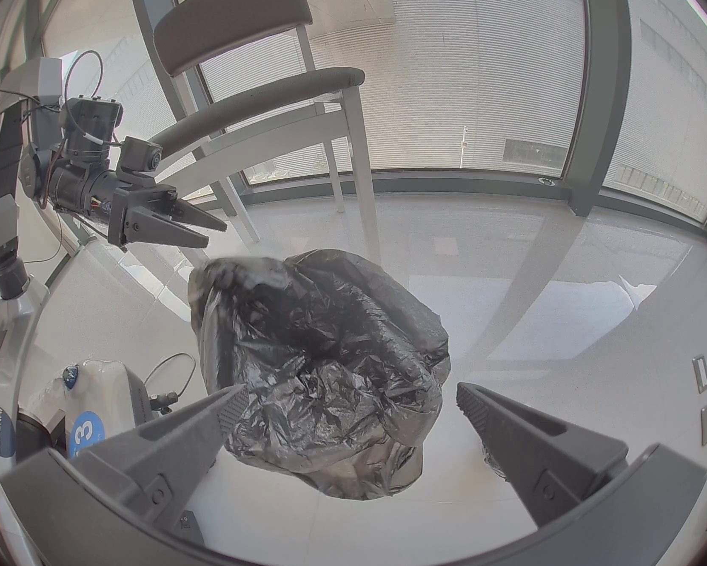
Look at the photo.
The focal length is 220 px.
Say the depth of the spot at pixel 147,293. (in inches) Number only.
27.2

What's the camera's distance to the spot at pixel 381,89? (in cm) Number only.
58.6

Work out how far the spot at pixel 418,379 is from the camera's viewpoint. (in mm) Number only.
143

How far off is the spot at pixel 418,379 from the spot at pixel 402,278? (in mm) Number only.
429

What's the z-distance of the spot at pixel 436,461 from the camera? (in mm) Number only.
295

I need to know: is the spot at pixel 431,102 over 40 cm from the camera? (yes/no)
Yes

